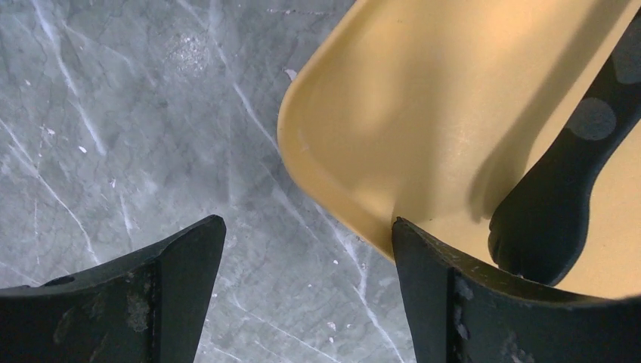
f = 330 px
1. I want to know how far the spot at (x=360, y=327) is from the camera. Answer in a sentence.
Seen from the camera, the spot at (x=360, y=327) lies at a depth of 19.2 cm.
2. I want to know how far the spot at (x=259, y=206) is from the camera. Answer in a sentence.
Seen from the camera, the spot at (x=259, y=206) lies at a depth of 16.0 cm.
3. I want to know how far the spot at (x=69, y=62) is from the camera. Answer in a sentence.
Seen from the camera, the spot at (x=69, y=62) lies at a depth of 13.7 cm.
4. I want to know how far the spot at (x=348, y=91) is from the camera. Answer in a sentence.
Seen from the camera, the spot at (x=348, y=91) lies at a depth of 12.8 cm.
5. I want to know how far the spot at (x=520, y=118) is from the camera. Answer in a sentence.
Seen from the camera, the spot at (x=520, y=118) lies at a depth of 12.5 cm.
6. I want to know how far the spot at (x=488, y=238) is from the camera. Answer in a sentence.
Seen from the camera, the spot at (x=488, y=238) lies at a depth of 13.9 cm.
